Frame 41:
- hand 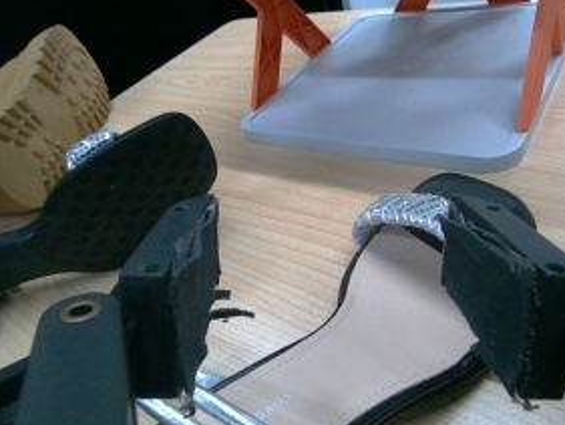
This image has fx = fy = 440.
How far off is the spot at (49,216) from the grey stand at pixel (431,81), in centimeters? 30.5 cm
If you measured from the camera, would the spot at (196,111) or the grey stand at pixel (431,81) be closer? The grey stand at pixel (431,81)
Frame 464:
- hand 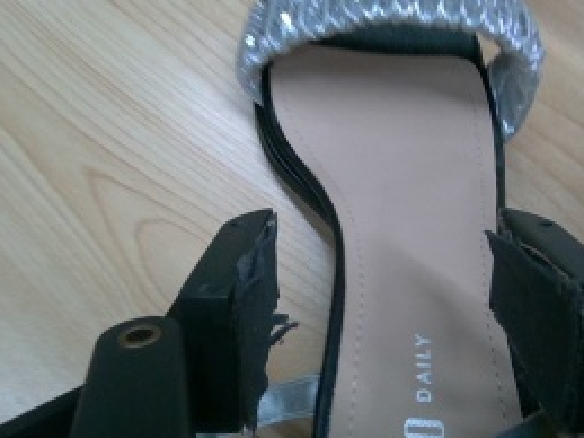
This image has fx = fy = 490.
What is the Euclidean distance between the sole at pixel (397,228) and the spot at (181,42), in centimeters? 12.3 cm
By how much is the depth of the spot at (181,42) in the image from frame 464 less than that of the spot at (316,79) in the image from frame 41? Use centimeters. 22.4 cm
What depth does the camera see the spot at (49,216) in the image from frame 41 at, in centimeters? 26.6 cm
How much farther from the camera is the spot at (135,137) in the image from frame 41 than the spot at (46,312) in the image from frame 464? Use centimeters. 8.0 cm
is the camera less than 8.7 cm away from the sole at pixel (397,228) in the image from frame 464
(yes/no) No
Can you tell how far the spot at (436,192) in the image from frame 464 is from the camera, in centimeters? 15.3 cm
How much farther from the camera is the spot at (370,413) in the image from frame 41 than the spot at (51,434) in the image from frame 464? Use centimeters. 9.2 cm
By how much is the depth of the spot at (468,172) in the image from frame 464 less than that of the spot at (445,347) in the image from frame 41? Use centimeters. 2.6 cm
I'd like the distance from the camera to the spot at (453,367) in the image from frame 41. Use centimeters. 17.4 cm
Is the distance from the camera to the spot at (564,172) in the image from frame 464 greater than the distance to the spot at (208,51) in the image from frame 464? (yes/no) No
